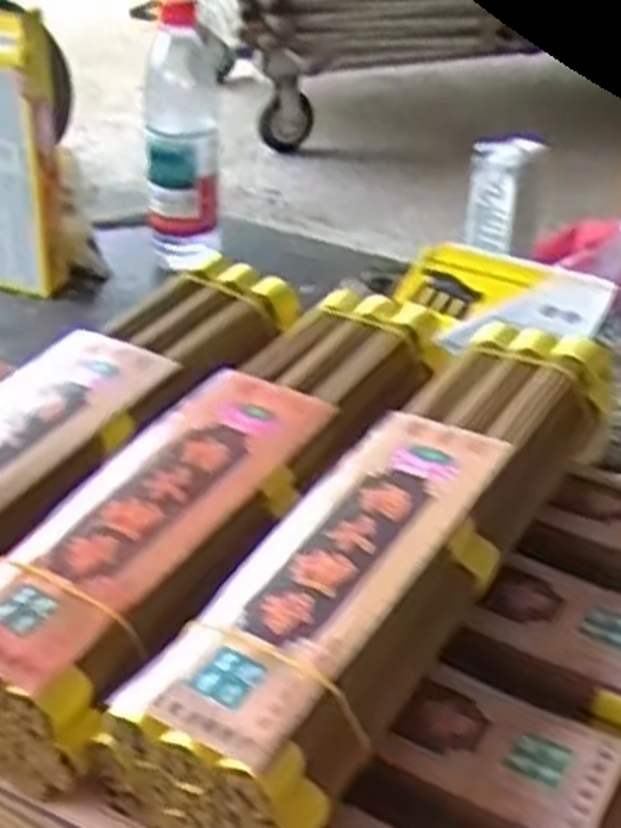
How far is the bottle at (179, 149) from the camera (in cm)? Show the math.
Edge pixels: (174, 0), (188, 269)
Physical size ≈ 23.5 cm
Apparent size = √((188 − 174)² + (269 − 0)²) = 269 px
Focal length ≈ 1120 px
Depth = focal length × physical size ÷ apparent size = 1120 × 23.5 ÷ 269 = 97.8 cm
